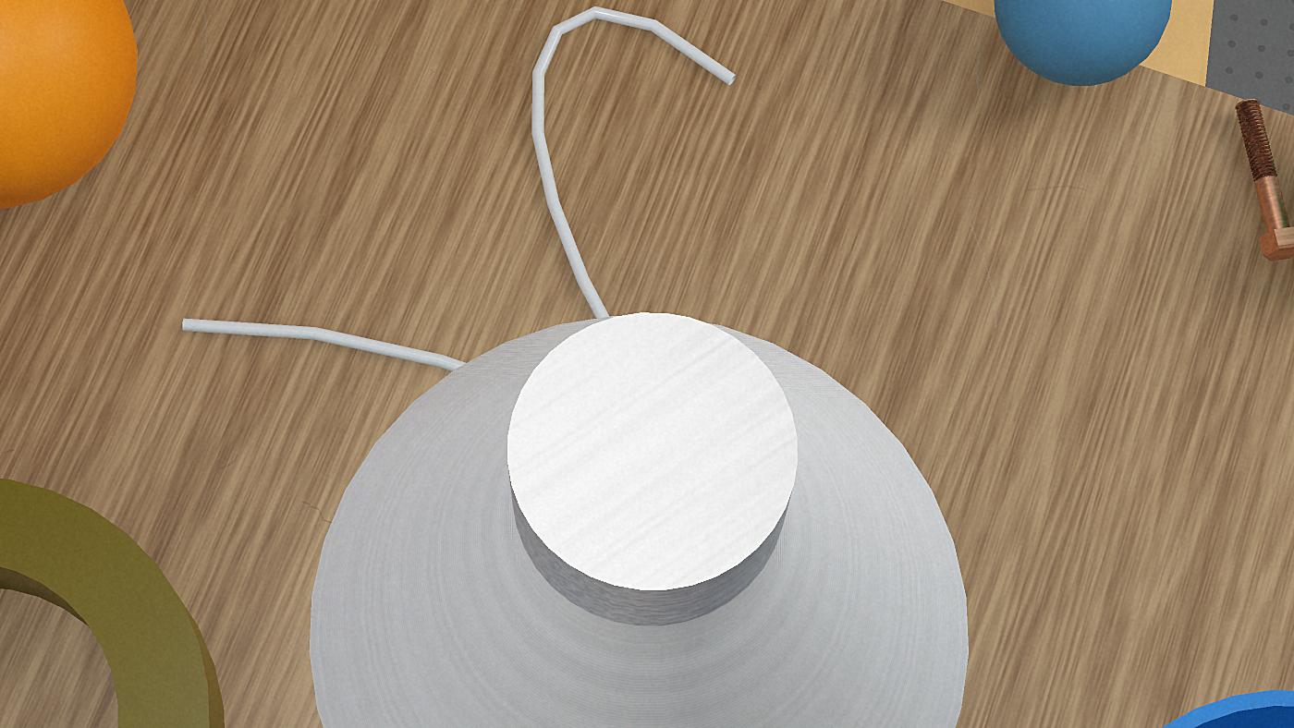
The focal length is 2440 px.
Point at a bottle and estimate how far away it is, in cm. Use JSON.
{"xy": [639, 548], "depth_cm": 24.8}
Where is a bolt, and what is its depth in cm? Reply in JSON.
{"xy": [1265, 183], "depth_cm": 59.5}
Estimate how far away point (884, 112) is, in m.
0.61
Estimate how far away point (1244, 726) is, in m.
0.47
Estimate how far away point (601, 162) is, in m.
0.60
